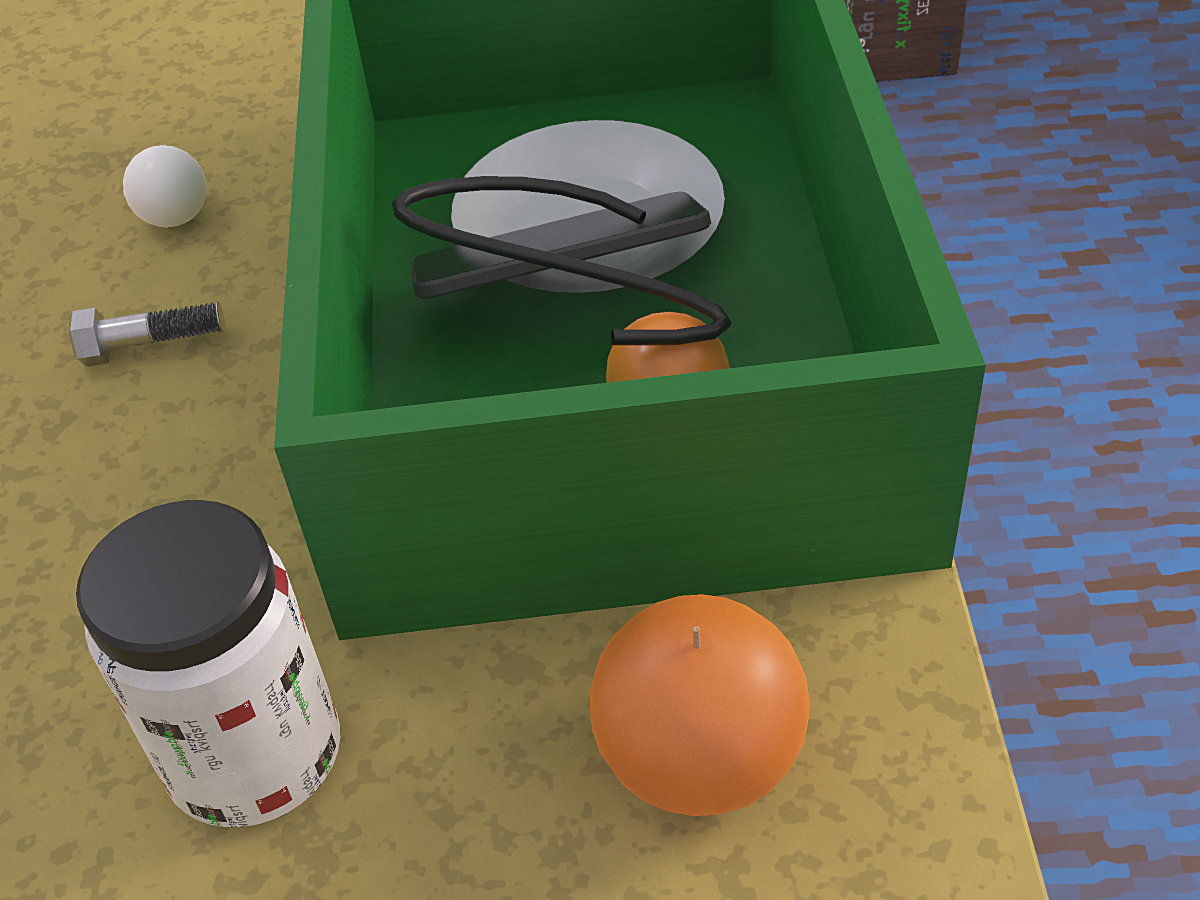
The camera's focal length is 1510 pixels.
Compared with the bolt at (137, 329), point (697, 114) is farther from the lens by 4.5 inches.
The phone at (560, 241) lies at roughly 28.2 inches from the camera.
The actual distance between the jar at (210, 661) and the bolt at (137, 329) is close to 11.6 inches.
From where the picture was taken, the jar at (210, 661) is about 19.8 inches away.
